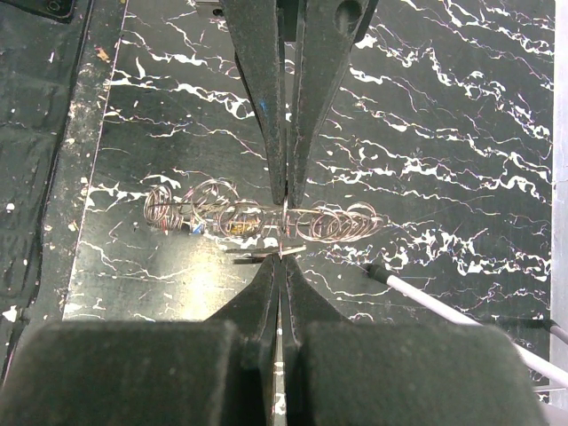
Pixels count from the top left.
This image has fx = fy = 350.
In this image, the depth of the spot at (17, 23) is roughly 32.9 cm.
The spot at (120, 122) sits 35.3 cm from the camera.
Seen from the camera, the spot at (35, 39) lies at a depth of 33.4 cm.
Between the spot at (27, 124) and the spot at (182, 71), the one that lies farther from the camera is the spot at (182, 71).
